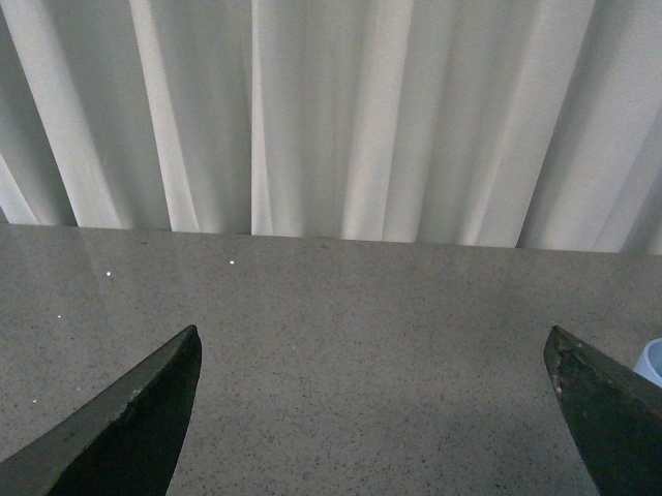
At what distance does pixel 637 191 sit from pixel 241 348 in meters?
0.623

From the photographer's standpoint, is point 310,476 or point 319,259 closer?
point 310,476

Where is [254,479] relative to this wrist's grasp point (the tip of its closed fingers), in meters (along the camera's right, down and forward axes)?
(-0.071, 0.165, 0.236)

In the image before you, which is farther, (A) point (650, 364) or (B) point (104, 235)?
(B) point (104, 235)

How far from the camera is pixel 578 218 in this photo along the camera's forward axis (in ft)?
2.114

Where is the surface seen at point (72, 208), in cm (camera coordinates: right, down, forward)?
(-42.0, -7.5, 66.7)

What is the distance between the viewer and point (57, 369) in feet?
1.401

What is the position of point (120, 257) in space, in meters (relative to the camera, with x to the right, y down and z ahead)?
(-0.314, 0.006, 0.613)

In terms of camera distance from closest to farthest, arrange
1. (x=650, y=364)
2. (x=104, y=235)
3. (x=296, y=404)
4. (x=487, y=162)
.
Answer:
1. (x=650, y=364)
2. (x=296, y=404)
3. (x=487, y=162)
4. (x=104, y=235)

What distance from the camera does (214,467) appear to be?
0.345 metres

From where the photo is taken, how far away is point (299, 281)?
1.907 feet

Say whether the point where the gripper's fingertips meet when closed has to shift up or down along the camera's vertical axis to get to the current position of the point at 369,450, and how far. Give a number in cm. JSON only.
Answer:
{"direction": "down", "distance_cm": 15.2}

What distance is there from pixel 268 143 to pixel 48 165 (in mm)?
366

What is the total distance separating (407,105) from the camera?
55.6 centimetres

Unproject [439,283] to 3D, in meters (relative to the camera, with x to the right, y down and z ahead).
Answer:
(0.154, 0.042, 0.587)

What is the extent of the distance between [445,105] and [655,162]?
32.1 cm

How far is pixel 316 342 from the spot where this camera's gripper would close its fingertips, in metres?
0.384

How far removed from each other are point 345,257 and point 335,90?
0.802 ft

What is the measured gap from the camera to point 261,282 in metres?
0.575

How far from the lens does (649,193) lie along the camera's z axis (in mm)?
626

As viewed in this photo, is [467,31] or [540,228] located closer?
[467,31]

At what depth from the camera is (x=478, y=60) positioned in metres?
0.541

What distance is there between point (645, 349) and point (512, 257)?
0.323 m

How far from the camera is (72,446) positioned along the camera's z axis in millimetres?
62

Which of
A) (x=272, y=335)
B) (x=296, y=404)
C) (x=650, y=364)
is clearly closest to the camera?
(x=650, y=364)

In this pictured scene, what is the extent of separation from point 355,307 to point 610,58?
0.458 m

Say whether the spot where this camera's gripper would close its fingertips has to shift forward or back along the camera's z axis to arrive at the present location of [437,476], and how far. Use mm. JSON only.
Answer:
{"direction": "forward", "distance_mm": 242}
